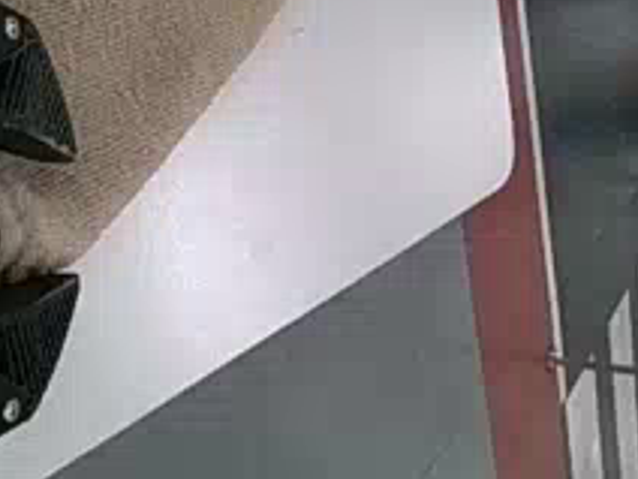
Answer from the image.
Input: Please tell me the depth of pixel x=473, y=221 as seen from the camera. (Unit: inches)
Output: Its depth is about 98.1 inches.
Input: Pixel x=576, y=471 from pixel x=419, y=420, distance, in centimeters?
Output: About 189.5 centimeters apart.
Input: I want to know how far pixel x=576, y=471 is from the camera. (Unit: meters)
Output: That's 3.555 meters.
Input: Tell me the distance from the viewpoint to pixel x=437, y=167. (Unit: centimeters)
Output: That's 45.3 centimeters.
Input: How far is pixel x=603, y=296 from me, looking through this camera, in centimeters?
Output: 404.4 centimeters, roughly.
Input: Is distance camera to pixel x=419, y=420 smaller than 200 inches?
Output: Yes.
